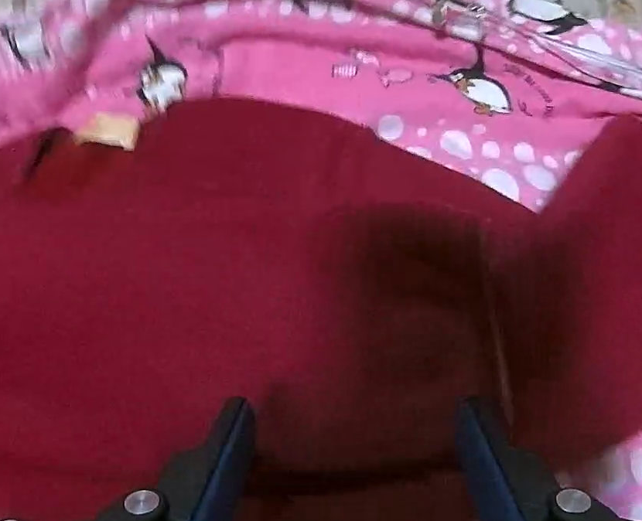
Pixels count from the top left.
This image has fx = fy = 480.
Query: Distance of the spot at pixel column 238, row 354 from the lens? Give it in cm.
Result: 15.3 cm
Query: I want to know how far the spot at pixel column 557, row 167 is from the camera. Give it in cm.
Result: 21.8 cm
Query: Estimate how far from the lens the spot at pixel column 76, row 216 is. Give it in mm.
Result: 211 mm
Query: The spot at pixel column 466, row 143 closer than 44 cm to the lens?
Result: yes
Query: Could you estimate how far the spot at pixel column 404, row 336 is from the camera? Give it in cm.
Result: 14.2 cm
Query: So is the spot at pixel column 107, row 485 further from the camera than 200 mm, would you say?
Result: no
